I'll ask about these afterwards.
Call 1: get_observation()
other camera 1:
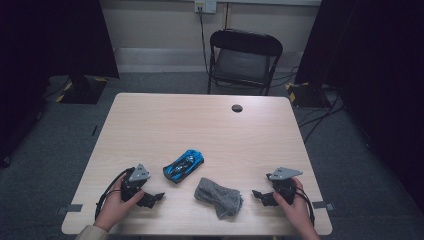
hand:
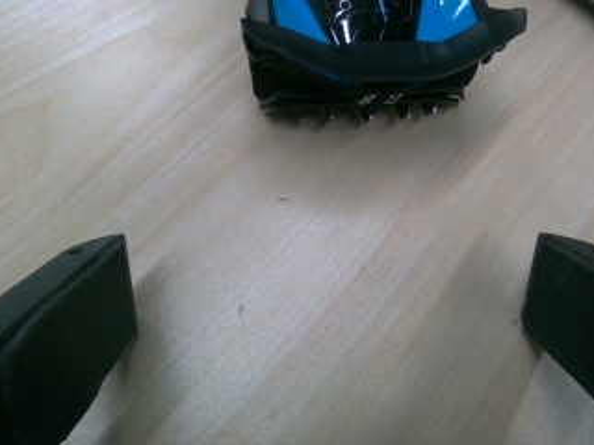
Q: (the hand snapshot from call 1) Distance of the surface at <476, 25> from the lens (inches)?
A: 3.6 inches
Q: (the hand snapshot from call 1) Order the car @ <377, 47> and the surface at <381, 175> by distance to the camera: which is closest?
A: the car @ <377, 47>
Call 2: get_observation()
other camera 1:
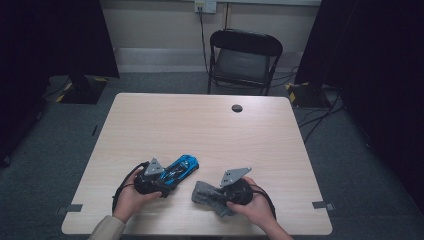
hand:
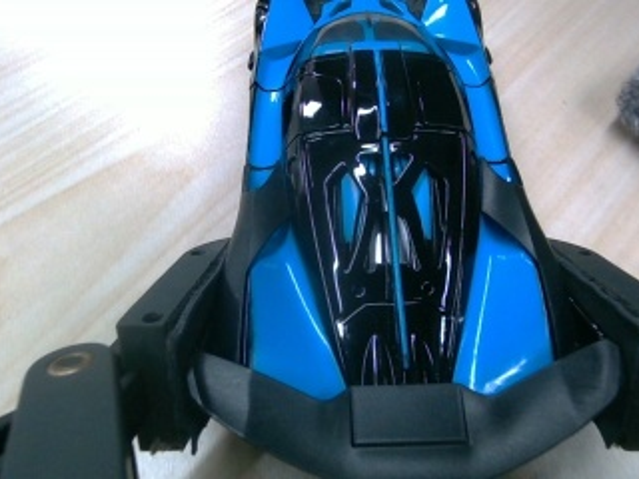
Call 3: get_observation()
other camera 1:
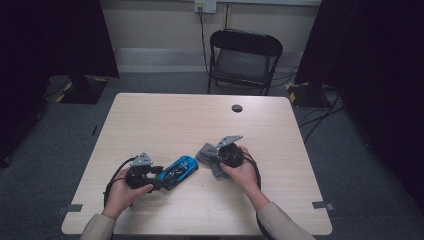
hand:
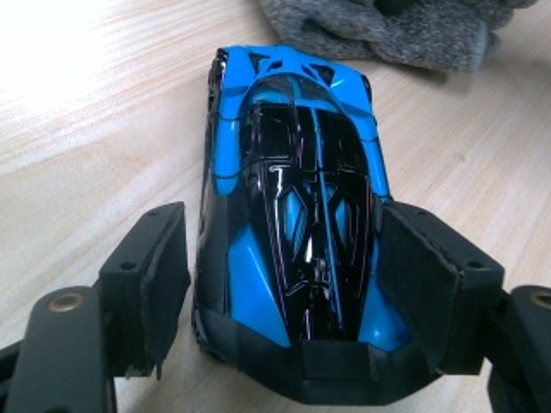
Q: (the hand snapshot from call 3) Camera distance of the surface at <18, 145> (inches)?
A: 5.2 inches
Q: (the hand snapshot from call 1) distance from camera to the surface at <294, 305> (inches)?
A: 3.9 inches
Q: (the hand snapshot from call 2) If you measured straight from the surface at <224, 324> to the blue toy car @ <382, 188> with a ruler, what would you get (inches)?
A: 1.4 inches
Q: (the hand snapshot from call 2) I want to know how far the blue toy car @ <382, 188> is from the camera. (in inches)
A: 3.0 inches
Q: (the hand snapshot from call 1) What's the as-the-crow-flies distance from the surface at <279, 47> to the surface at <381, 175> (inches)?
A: 1.8 inches
